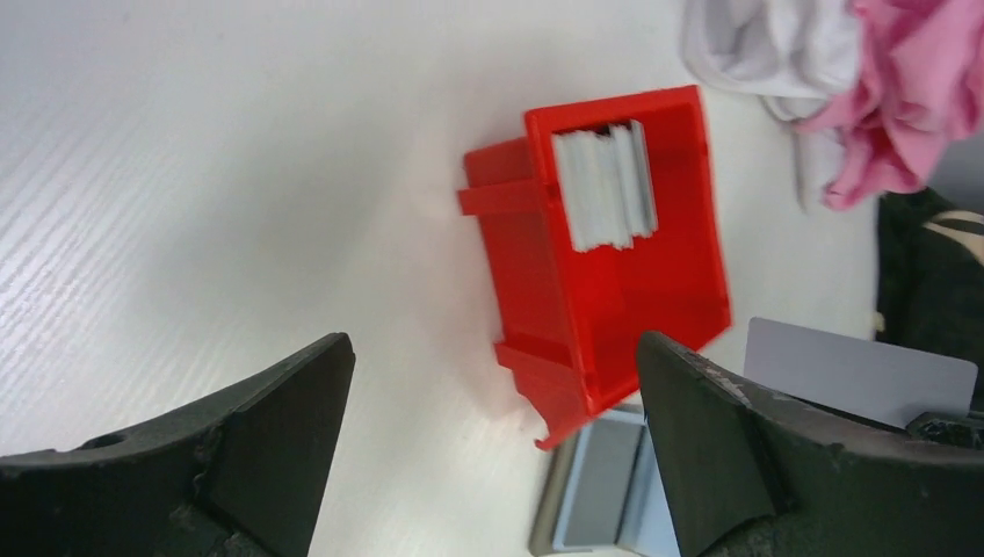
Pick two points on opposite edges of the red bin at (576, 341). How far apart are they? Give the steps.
True size ≈ 12.9 cm
Edges: (495, 288), (718, 246)
Apparent size = √((718 - 495)² + (288 - 246)²) = 227 px
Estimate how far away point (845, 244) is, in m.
0.542
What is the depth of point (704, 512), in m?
0.101
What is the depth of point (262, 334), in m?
0.226
